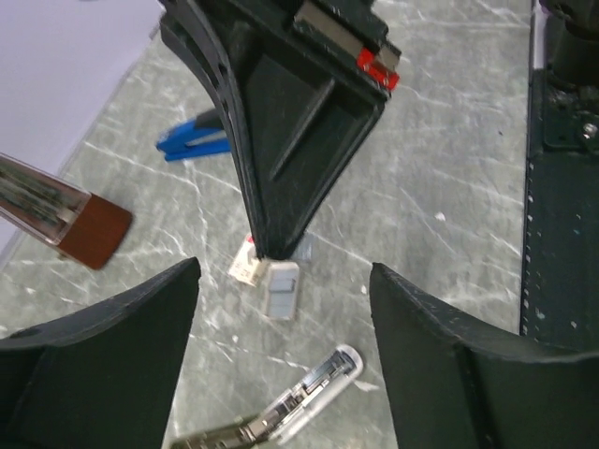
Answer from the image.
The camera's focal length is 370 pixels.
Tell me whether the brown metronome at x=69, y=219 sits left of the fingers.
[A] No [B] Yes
B

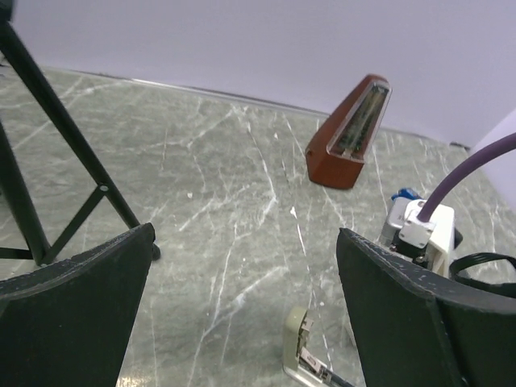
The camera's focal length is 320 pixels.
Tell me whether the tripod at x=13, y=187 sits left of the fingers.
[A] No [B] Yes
B

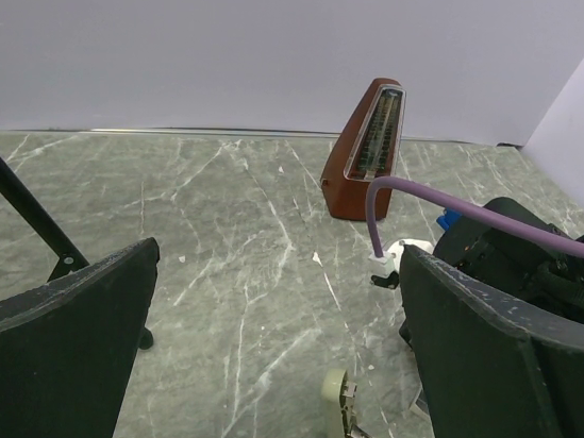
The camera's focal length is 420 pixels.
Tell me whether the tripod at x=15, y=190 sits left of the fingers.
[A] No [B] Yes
B

